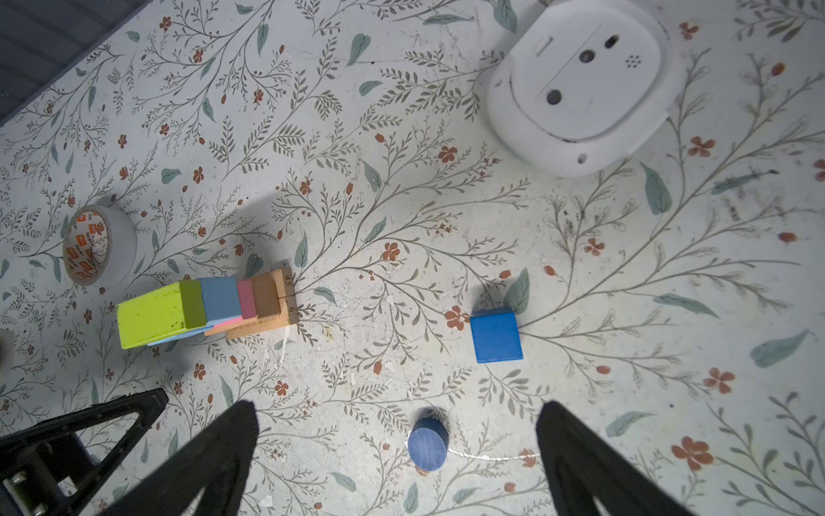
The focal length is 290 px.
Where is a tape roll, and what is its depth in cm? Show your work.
Location: (110, 237)
Edges: (99, 206), (99, 284)
Span in pixels = 284 - 206 = 78 px
Actual span ≈ 8.5 cm
Depth = focal length · actual span / span in pixels = 290 · 8.5 / 78 = 31.6 cm
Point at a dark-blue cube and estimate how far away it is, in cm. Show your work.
Location: (494, 327)
Edges: (473, 340), (518, 332)
Span in pixels = √((518 - 473)² + (340 - 332)²) = 46 px
Actual span ≈ 3.0 cm
Depth = focal length · actual span / span in pixels = 290 · 3.0 / 46 = 18.9 cm
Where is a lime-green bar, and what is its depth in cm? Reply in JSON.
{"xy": [161, 314], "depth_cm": 18.5}
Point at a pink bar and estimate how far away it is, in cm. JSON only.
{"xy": [245, 285], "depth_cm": 23.3}
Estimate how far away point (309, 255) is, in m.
0.277
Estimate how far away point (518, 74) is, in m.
0.187
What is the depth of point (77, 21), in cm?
40.3
